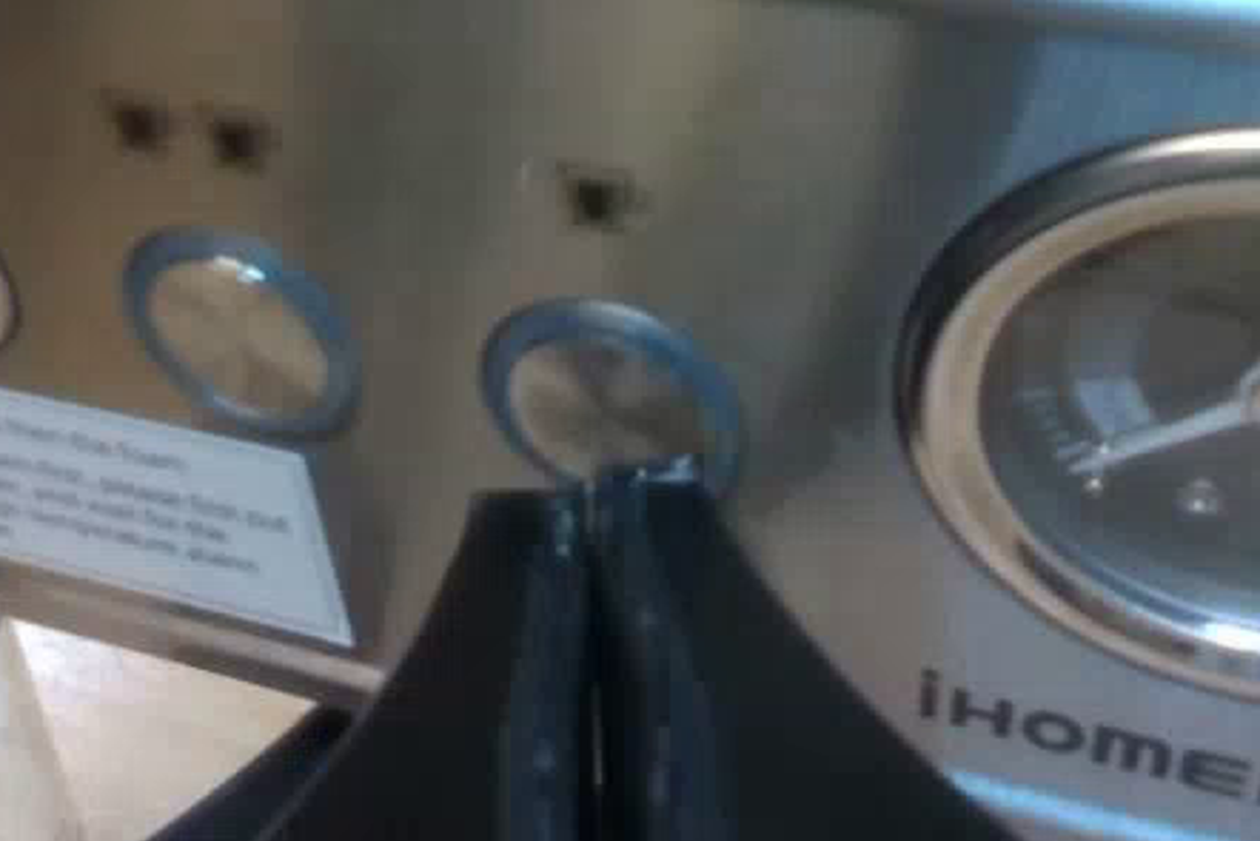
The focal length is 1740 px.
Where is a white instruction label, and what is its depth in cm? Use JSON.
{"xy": [198, 520], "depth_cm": 15.1}
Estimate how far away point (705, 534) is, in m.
0.10
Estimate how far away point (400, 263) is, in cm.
12.3
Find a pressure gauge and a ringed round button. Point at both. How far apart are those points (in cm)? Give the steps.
Pressure gauge: at (1187, 406), depth ~ 11.0 cm
Ringed round button: at (591, 386), depth ~ 12.4 cm
Offset across the image ~ 3.7 cm
Depth offset = 12.4 - 11.0 = 1.4 cm
Distance = sqrt(offset across the image**2 + depth offset**2) = sqrt(3.7**2 + 1.4**2) = 4.0 cm
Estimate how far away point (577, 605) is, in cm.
9.9
